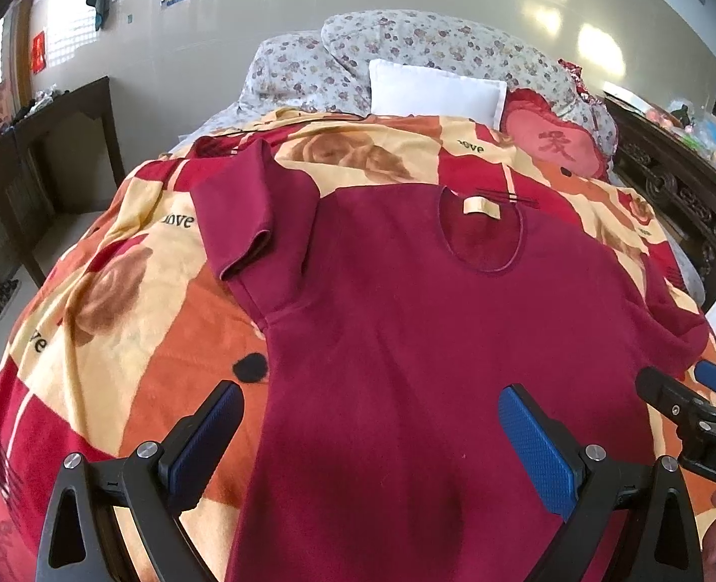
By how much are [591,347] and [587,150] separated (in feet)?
2.811

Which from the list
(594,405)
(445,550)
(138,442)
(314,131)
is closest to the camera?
(445,550)

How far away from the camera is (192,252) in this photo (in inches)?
11.62

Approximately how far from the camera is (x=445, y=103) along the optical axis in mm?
721

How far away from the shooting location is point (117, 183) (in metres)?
1.281

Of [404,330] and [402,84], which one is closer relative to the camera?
[404,330]

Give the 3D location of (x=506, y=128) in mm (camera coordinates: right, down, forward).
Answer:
(445, -503, 780)

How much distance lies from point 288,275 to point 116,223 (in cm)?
27.8

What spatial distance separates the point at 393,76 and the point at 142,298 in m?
0.836

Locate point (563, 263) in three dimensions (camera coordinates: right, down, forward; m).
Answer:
(0.226, -0.032, 0.288)

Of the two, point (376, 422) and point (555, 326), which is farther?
point (555, 326)

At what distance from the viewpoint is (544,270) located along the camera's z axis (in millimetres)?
286

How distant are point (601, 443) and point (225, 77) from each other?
1.546 m

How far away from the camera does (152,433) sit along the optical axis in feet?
0.586

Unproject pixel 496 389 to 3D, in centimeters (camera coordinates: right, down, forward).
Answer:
(10.9, 7.7, 22.0)

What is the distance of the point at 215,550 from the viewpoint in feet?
0.441

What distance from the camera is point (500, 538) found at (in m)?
0.141

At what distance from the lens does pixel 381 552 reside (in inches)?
5.48

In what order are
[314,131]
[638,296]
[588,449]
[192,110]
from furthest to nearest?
[192,110]
[314,131]
[638,296]
[588,449]

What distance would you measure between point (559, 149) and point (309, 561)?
1.047 metres

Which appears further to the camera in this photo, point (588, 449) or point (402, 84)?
point (402, 84)

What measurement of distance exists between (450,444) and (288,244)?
0.686ft

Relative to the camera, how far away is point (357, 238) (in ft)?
0.983
